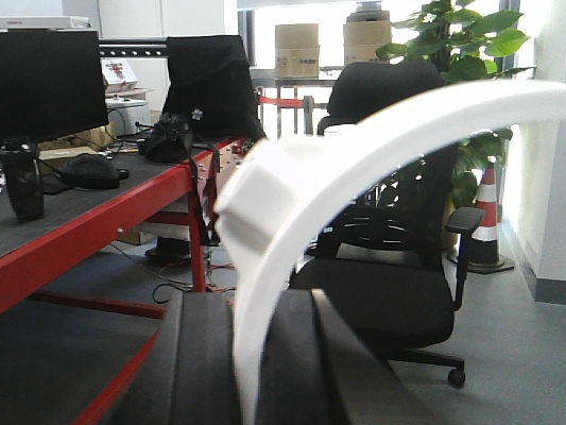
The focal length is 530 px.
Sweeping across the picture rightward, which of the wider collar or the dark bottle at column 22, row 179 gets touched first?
the dark bottle
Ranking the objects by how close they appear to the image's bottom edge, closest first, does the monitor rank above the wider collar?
no
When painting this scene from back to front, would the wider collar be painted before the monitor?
no
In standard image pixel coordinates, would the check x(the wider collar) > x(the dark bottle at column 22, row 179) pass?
yes
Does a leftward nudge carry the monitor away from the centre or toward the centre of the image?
away from the centre
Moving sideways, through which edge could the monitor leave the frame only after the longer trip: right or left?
right
